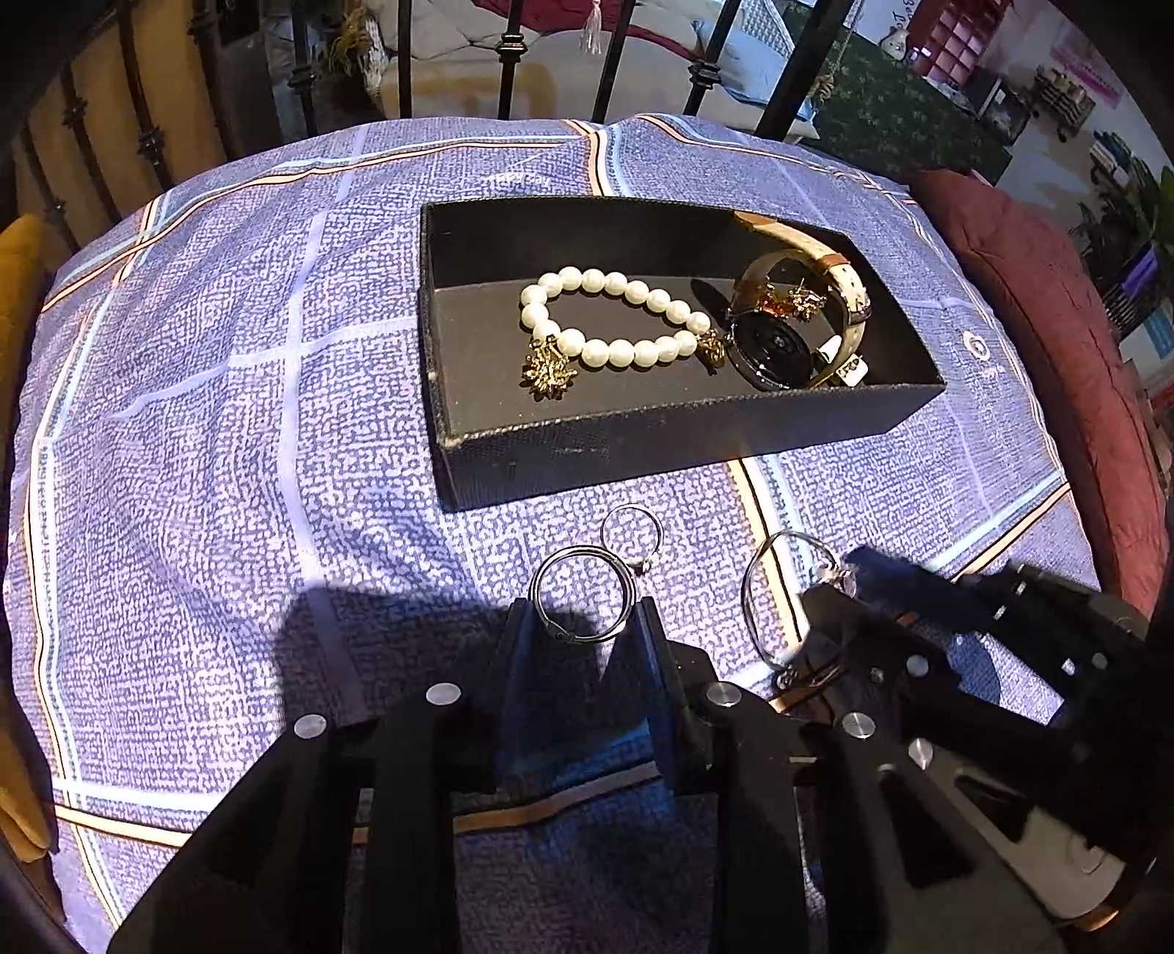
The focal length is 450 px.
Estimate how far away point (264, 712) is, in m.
0.09
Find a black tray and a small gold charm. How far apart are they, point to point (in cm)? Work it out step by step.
Black tray: pixel (503, 445), depth ≈ 10.0 cm
Small gold charm: pixel (548, 372), depth ≈ 14.6 cm
Difference across the image ≈ 3.0 cm
Depth difference = 14.6 - 10.0 = 4.6 cm
Straight-line distance = sqrt(difference across the image^2 + depth difference^2) = sqrt(3.0^2 + 4.6^2) = 5.5 cm
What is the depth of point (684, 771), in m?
0.07
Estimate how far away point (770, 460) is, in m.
0.16
